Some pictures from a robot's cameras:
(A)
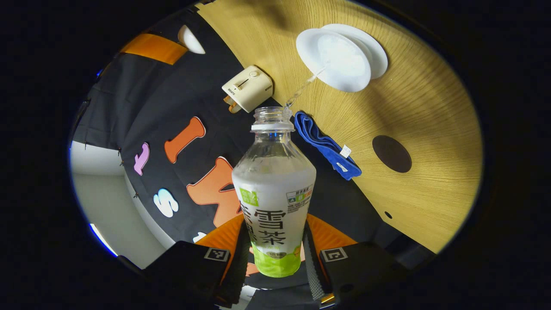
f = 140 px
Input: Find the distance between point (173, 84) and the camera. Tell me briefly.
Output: The picture puts point (173, 84) at a depth of 48.3 cm.
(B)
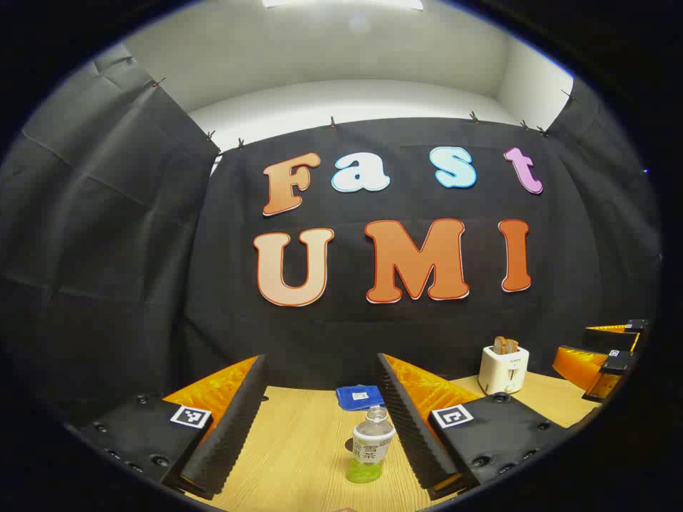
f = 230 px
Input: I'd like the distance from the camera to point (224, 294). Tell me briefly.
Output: The depth at point (224, 294) is 75.6 cm.
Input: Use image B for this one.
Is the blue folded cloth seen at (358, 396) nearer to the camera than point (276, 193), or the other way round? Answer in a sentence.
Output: Point (276, 193) and the blue folded cloth seen at (358, 396) differ in depth, and the closer of them is the blue folded cloth seen at (358, 396).
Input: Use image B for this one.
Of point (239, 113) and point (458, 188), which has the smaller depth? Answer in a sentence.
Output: Checking point (239, 113) against point (458, 188), the one with less depth is point (458, 188).
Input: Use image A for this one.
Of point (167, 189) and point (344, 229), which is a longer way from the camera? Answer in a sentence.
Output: Between point (167, 189) and point (344, 229), the object deeper in the scene is point (167, 189).
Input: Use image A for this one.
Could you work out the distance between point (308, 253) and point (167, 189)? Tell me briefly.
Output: Going straight from point (308, 253) to point (167, 189) covers 91.1 cm.
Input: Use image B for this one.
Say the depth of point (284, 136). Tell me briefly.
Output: The picture puts point (284, 136) at a depth of 112.9 cm.
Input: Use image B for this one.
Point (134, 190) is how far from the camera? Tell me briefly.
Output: The range from the camera to point (134, 190) is 52.1 cm.
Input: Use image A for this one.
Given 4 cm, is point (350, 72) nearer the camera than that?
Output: No.
